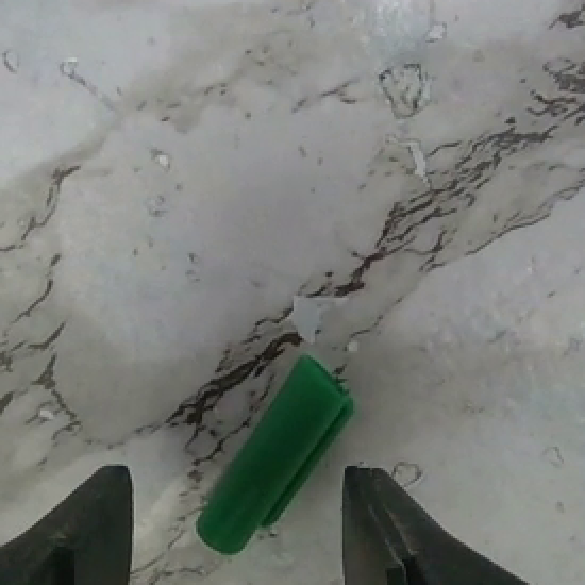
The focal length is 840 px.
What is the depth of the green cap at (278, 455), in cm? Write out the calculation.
Real span ≈ 4.2 cm
Edge pixels: (216, 550), (332, 375)
Apparent span = sqrt((332 - 216)^2 + (550 - 375)^2) = 210 px
Depth = focal length * real span / apparent span = 840 * 4.2 / 210 = 16.8 cm
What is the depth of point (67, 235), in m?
0.155
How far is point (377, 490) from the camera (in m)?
0.126
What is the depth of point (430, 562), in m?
0.097
